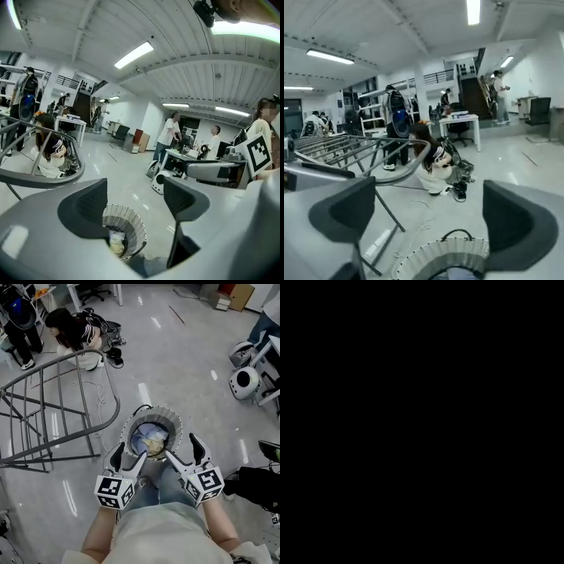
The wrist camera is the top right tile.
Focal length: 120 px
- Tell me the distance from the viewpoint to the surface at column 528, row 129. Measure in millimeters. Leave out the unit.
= 2840
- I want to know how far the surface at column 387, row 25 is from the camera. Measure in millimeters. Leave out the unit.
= 1855
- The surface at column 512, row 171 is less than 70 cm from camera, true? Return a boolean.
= False
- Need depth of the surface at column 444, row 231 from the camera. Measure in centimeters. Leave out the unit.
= 95.6
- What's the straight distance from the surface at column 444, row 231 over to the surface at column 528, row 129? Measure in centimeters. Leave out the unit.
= 347.0
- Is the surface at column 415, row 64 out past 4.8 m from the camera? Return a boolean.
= False
